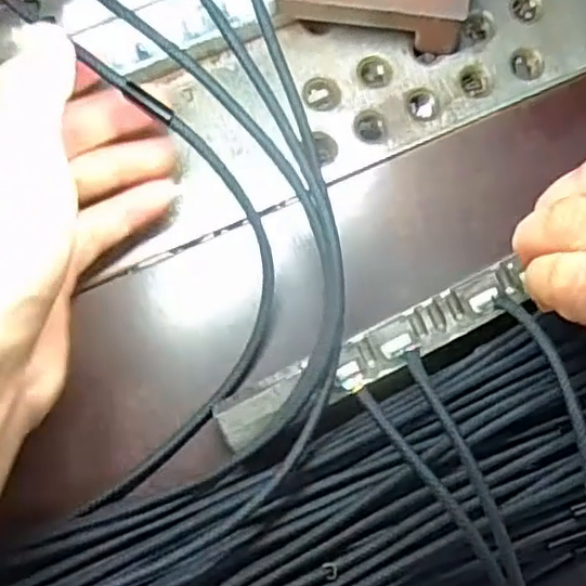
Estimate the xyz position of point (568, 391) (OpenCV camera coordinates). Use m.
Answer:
(0.083, 0.030, 0.214)

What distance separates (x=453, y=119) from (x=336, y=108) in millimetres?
49

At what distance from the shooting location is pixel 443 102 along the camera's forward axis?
300 mm

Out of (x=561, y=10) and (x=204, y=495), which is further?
(x=561, y=10)

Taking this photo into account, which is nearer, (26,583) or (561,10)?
(26,583)

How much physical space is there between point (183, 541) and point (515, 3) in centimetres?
25.7

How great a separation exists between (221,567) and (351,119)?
7.12 inches

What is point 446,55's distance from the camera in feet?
0.987

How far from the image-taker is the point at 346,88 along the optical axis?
0.299 metres

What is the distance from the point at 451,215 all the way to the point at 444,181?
17 millimetres

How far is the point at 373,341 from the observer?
10.39 inches

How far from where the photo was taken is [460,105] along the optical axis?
299 mm

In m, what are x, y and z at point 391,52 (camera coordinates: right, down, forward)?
(0.041, -0.101, 0.301)

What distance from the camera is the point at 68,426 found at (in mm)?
270

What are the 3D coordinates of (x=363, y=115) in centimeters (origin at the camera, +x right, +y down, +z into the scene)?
(2.9, -7.4, 29.8)

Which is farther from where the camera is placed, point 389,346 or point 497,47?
point 497,47

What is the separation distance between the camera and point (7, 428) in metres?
0.194

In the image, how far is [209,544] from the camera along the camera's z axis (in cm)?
25.4

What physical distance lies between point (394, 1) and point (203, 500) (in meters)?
0.200

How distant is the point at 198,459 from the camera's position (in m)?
0.273

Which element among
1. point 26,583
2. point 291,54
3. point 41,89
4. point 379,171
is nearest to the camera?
point 41,89

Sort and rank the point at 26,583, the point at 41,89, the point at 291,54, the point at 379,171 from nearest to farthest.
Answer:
1. the point at 41,89
2. the point at 26,583
3. the point at 291,54
4. the point at 379,171

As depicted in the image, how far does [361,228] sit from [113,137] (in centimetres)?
13.5
